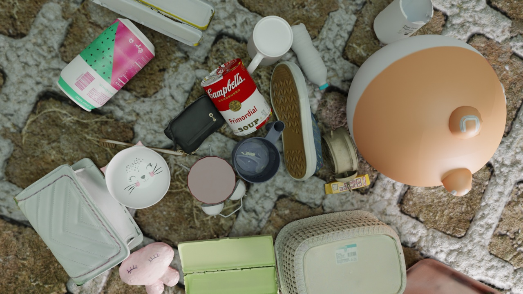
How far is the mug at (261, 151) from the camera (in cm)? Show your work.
Edge pixels: (267, 123), (266, 180)
Real size ≈ 10.9 cm
Size in the image = √((267 − 266)² + (180 − 123)²) = 57 px
Focal length ≈ 370 px
Distance from the camera = focal length × real size ÷ size in the image = 370 × 10.9 ÷ 57 = 70.8 cm
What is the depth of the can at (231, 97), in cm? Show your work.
Edge pixels: (217, 67), (257, 129)
Real size ≈ 13.7 cm
Size in the image = √((257 − 217)² + (129 − 67)²) = 74 px
Distance from the camera = focal length × real size ÷ size in the image = 370 × 13.7 ÷ 74 = 68.5 cm
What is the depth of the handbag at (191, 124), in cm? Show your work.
Edge pixels: (173, 148), (217, 109)
Real size ≈ 11.3 cm
Size in the image = √((217 − 173)² + (148 − 109)²) = 59 px
Distance from the camera = focal length × real size ÷ size in the image = 370 × 11.3 ÷ 59 = 70.9 cm
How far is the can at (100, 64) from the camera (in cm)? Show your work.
Edge pixels: (70, 98), (141, 31)
Real size ≈ 17.6 cm
Size in the image = √((141 − 70)² + (98 − 31)²) = 98 px
Distance from the camera = focal length × real size ÷ size in the image = 370 × 17.6 ÷ 98 = 66.4 cm
